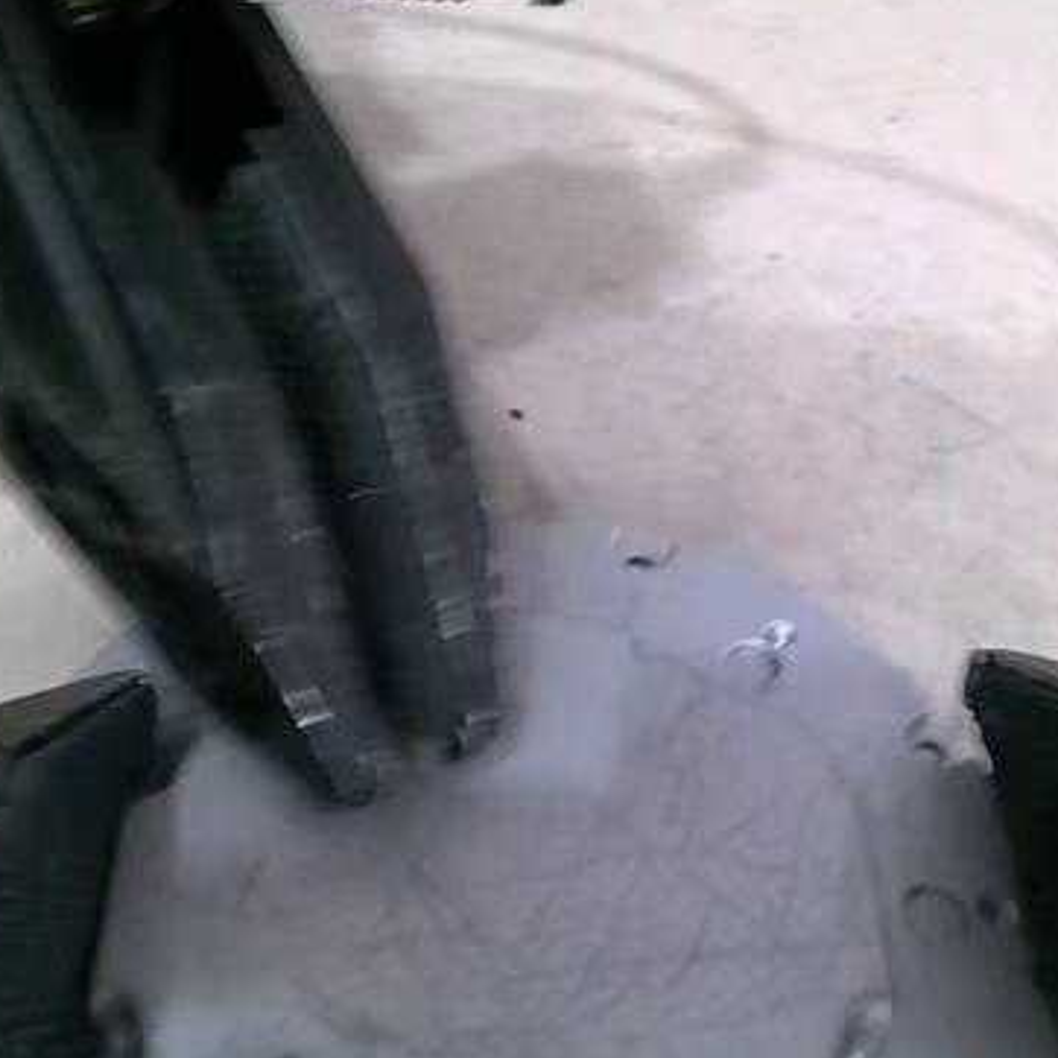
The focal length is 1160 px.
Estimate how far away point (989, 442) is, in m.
0.17
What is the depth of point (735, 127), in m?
0.22
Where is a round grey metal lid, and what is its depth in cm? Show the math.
Position in the image: (501, 1030)
Opposite edges: (172, 857), (884, 991)
Size in pixels = √((884 - 172)² + (991 - 857)²) = 724 px
Real size ≈ 5.3 cm
Depth = focal length × real size / size in pixels = 1160 × 5.3 / 724 = 8.5 cm
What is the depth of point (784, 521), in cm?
15.7
